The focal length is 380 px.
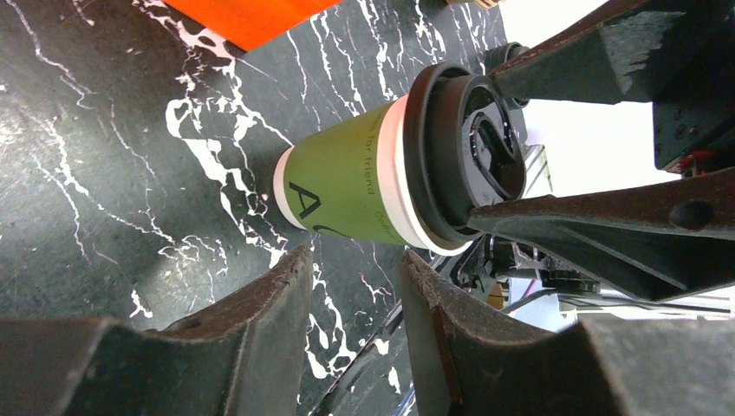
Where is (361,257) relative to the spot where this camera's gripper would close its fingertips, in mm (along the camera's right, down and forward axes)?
(3, 19, 152)

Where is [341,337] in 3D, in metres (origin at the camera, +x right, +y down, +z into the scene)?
(-0.014, 0.095, 0.282)

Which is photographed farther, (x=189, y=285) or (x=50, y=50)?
(x=189, y=285)

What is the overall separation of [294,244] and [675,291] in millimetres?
198

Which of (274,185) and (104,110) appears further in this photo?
(274,185)

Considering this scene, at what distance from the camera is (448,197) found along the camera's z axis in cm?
16.1

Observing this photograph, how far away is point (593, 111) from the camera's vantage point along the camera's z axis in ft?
1.958

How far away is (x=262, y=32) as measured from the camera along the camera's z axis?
0.210 metres

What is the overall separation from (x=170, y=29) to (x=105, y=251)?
0.119 metres

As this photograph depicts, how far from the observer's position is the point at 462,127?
0.160 m

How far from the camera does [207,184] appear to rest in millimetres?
208

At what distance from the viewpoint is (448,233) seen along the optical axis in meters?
0.171

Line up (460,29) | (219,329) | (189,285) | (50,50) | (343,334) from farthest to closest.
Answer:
(460,29) → (343,334) → (189,285) → (50,50) → (219,329)

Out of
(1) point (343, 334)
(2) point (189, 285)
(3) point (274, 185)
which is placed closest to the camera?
(2) point (189, 285)

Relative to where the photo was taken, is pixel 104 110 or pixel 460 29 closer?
pixel 104 110

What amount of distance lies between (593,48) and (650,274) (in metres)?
0.097

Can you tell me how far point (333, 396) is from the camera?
274 mm

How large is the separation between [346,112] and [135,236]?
17.6 cm

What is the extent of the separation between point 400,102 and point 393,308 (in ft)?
0.690

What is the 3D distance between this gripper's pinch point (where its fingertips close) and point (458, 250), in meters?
0.065

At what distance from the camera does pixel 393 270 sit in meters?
0.331

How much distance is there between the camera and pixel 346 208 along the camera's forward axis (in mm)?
195

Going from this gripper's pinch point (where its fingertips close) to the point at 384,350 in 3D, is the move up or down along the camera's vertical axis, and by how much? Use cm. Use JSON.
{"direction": "down", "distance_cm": 10.3}

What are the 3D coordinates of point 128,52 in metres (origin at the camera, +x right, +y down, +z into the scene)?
(-0.113, -0.078, 0.181)

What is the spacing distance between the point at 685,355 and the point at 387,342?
0.314 metres

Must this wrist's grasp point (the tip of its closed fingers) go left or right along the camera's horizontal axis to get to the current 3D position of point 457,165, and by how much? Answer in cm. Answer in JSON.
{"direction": "right", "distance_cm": 4.2}

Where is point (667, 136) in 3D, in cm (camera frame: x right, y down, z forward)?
(13.6, -3.3, 16.4)
